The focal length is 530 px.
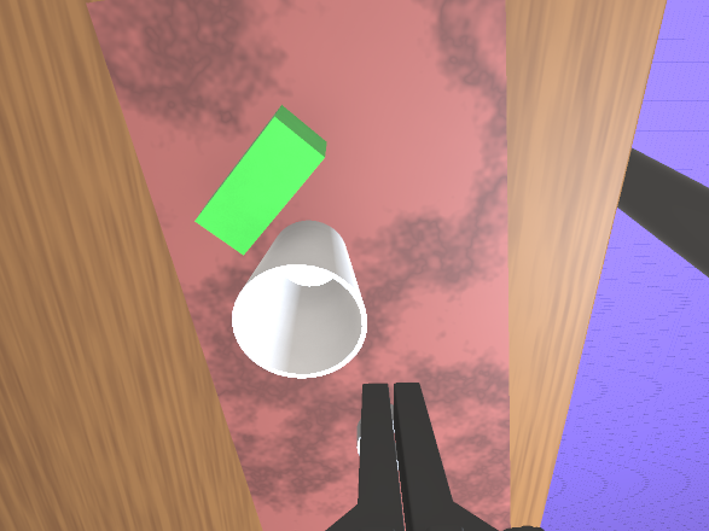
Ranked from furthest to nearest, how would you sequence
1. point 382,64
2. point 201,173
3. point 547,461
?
1. point 547,461
2. point 201,173
3. point 382,64

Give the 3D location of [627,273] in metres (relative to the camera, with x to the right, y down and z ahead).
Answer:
(0.704, 0.020, 1.357)

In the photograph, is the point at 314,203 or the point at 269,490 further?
the point at 269,490

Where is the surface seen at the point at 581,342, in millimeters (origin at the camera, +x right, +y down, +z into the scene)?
(179, 60, 415)

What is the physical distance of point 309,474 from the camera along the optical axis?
1.560 ft

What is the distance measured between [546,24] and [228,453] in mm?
408

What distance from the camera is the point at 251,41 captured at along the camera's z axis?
0.313 meters

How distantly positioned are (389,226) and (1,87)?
25.6 centimetres

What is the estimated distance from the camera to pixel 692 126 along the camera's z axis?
1.189 m

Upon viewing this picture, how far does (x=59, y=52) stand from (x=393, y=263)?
0.810 feet

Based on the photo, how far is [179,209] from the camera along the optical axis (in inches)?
14.15

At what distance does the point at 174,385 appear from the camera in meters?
0.428

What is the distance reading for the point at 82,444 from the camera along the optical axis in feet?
1.493

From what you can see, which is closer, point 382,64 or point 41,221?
point 382,64

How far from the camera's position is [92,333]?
0.404m

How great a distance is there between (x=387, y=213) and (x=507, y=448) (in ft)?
0.819

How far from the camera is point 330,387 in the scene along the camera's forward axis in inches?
16.97
